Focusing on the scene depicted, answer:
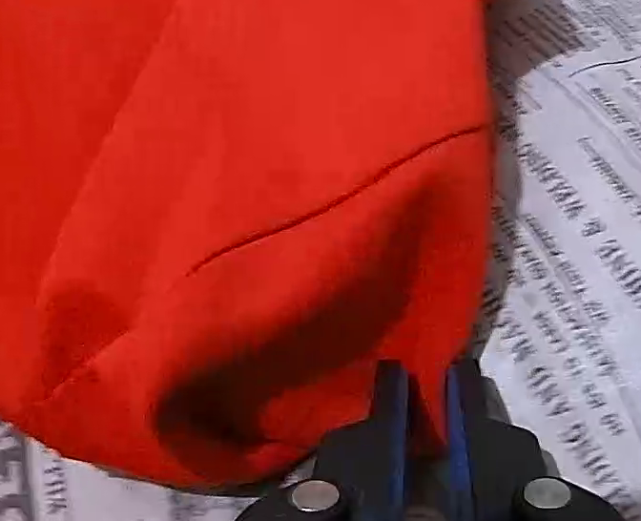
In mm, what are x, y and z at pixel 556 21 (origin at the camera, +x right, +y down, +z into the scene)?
(77, -80, 172)

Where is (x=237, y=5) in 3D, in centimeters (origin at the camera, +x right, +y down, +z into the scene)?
(-2.6, -7.4, 16.0)

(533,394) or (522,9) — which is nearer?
(533,394)

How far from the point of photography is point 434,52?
0.123m

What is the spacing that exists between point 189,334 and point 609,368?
83 millimetres

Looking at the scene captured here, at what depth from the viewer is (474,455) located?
84mm

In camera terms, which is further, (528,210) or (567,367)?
(528,210)

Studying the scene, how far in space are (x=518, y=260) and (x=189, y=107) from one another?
89 mm

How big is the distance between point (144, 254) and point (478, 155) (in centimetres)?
7.4

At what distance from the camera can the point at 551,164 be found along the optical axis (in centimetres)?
13.9

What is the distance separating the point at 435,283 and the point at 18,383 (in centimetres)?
9.8

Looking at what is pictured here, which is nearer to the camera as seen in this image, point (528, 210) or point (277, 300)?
point (277, 300)

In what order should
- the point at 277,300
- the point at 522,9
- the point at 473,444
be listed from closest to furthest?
the point at 473,444
the point at 277,300
the point at 522,9

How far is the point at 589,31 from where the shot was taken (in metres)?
0.167

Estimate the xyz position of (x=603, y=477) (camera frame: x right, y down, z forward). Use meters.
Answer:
(0.052, 0.042, 0.096)

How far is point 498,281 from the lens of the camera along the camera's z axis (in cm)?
12.9

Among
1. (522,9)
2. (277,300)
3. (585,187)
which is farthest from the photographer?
(522,9)

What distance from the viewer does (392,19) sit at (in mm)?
133

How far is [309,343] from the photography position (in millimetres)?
112

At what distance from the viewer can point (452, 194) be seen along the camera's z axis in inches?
4.43

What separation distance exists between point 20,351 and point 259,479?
0.064 m

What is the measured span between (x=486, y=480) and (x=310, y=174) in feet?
0.225

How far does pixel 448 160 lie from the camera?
11.1cm
